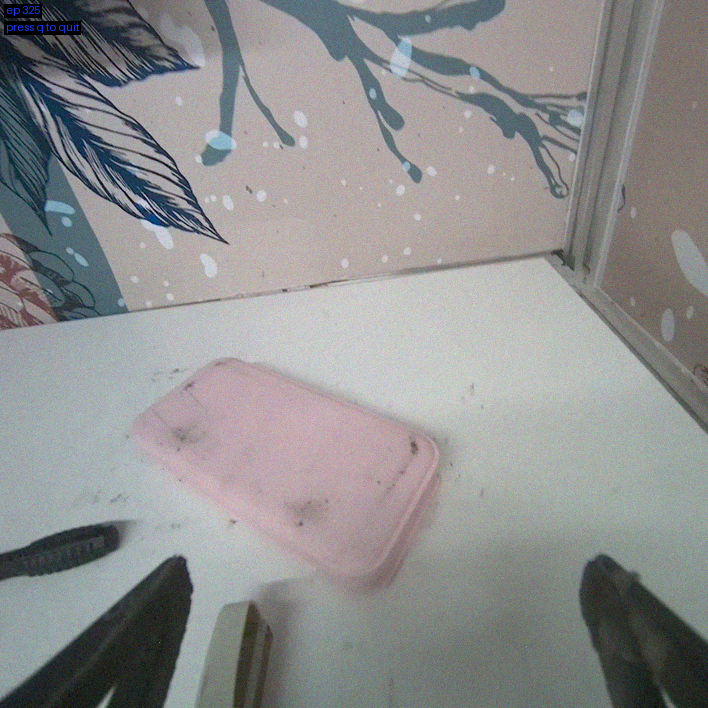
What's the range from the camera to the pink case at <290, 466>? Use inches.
9.0 inches

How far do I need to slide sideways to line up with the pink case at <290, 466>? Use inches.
2.1 inches to the left

